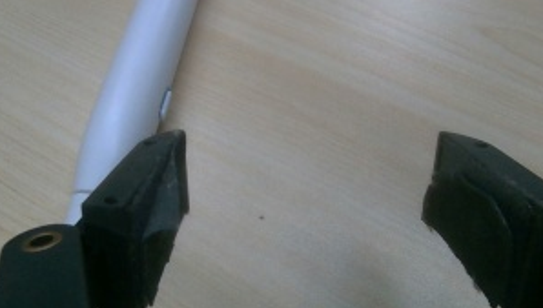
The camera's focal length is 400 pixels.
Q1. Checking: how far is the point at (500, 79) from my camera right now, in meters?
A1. around 0.173 m

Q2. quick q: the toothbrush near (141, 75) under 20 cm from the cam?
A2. yep

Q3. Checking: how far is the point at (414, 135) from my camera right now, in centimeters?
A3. around 15.9 cm

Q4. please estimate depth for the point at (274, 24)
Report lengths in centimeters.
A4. around 19.0 cm

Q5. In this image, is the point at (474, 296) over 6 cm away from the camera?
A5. yep

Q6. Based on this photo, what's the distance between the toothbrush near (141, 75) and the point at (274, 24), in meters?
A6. around 0.073 m

